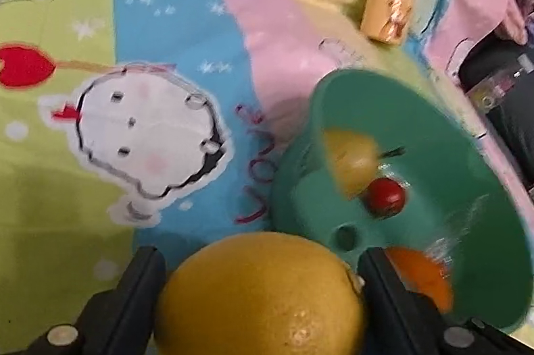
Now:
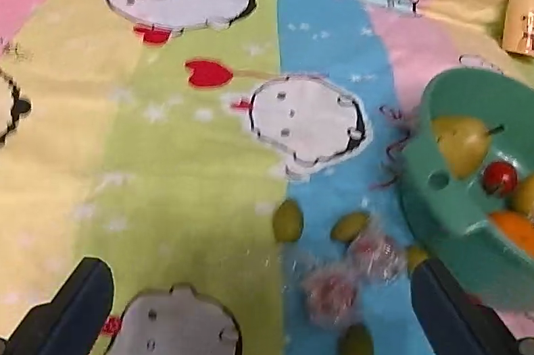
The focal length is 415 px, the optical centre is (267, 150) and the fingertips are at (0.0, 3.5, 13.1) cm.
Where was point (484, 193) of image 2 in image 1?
[370, 216]
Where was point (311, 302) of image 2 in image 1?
out of view
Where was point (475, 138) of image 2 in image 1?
[366, 161]
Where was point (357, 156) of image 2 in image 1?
[216, 179]
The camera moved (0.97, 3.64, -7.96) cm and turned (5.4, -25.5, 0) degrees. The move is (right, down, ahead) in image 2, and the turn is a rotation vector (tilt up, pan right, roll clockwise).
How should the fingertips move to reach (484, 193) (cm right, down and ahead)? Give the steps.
In image 1: (370, 216)
Lens distortion: too large to triangulate
Depth ≈ 32.3 cm
Right of the camera ≈ 18.8 cm
Down from the camera ≈ 3.7 cm
Offset = (right, down, depth) - fingertips = (18.8, 3.7, 32.3) - (0.0, 3.5, 13.1) = (18.8, 0.2, 19.2) cm
Is that point where the fingertips would close? no
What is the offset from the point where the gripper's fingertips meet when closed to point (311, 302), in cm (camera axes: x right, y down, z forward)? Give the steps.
In image 1: out of view, so can't triangulate
Depth ≈ 21.4 cm
Right of the camera ≈ 2.4 cm
Down from the camera ≈ 8.2 cm
Offset = (right, down, depth) - fingertips = (2.4, 8.2, 21.4) - (0.0, 3.5, 13.1) = (2.4, 4.7, 8.3) cm
Is that point where the fingertips would close? no
